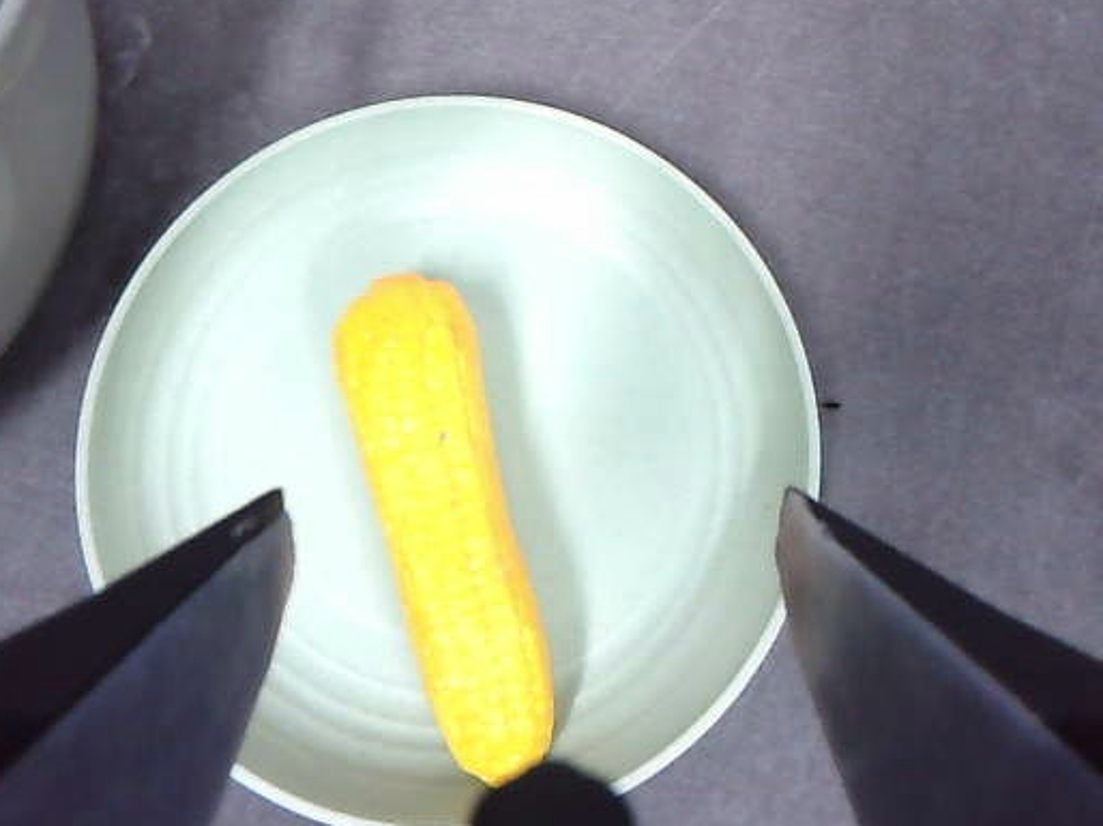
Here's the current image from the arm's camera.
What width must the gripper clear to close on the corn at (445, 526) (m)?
approx. 0.033 metres
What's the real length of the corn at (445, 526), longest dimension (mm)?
approx. 132 millimetres
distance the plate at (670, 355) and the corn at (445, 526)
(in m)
approx. 0.088 metres
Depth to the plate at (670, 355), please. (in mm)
approx. 289 millimetres
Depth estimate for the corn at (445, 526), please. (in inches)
approx. 9.7 inches
